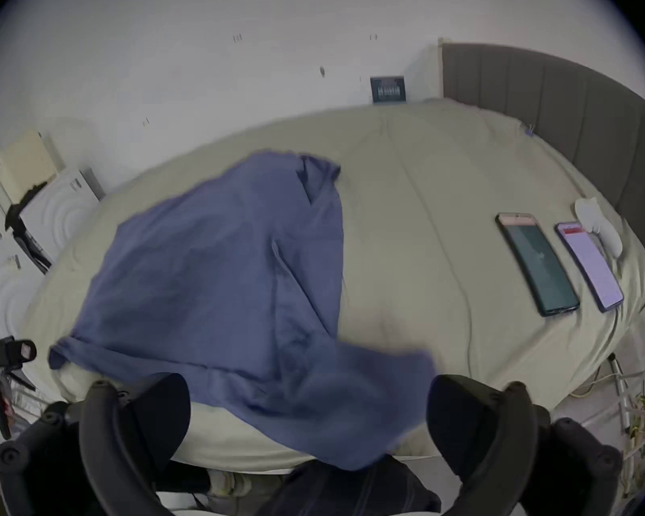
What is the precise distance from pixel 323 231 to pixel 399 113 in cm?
62.0

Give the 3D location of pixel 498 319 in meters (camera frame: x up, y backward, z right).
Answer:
(-0.059, -0.182, 0.181)

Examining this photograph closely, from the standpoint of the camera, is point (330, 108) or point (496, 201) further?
point (330, 108)

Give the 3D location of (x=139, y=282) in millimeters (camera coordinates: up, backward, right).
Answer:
(-38, -298, -306)

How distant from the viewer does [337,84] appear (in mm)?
899

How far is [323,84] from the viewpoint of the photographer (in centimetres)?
89.6

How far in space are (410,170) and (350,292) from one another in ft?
0.90

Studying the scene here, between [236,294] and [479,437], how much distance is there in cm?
26.3

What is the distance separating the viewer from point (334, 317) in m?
0.22

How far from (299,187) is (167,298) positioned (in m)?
0.26

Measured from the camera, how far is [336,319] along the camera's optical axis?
218mm

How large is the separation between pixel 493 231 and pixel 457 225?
57 mm

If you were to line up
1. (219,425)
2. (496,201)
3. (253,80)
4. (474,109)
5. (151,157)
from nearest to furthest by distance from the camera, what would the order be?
(219,425) < (496,201) < (474,109) < (253,80) < (151,157)

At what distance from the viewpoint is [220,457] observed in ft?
0.46

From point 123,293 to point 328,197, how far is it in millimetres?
384

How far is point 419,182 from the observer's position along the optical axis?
0.35 metres

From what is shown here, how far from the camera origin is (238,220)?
340mm

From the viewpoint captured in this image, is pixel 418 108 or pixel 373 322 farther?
pixel 418 108

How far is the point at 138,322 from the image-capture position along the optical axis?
247 mm

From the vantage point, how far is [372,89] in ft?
3.02

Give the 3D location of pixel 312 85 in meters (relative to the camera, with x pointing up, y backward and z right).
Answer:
(0.832, -0.898, -0.037)

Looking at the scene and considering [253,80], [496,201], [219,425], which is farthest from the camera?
[253,80]

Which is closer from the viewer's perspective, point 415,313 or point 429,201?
point 415,313
